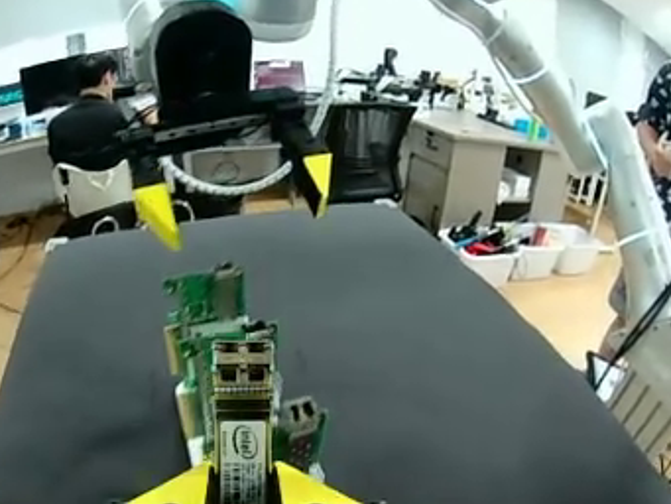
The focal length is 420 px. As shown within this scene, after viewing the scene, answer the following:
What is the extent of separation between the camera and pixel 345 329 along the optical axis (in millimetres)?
498

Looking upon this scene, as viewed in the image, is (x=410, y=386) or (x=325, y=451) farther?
(x=410, y=386)

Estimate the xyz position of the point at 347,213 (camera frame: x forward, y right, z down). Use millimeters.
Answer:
(819, 24, -76)

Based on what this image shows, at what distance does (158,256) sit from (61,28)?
2.835 metres

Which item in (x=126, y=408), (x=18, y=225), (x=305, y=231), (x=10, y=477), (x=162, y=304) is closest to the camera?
(x=10, y=477)

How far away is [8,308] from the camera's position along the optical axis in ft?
5.126

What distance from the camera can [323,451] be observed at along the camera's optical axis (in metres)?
0.338

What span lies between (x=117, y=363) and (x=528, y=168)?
99.87 inches

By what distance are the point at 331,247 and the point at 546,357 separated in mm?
378

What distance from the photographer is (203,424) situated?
25.8 centimetres

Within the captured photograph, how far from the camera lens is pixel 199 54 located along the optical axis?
0.812ft

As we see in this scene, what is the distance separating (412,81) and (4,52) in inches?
112.32

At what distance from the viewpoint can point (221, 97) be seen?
10.98 inches

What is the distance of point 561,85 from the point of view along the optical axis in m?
0.641

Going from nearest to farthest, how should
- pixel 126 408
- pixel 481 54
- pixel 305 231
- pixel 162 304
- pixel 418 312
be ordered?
pixel 126 408 → pixel 162 304 → pixel 418 312 → pixel 305 231 → pixel 481 54

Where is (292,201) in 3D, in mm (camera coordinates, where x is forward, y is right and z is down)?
(3003, -307, -367)

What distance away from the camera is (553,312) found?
200.4 centimetres

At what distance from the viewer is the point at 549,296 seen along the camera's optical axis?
2138mm

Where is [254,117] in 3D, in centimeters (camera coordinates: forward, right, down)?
(29.0, -5.5, -10.0)

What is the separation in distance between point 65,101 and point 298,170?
2.666 m

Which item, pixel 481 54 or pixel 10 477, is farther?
pixel 481 54

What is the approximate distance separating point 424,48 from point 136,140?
3.537 m

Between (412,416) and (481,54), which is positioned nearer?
(412,416)
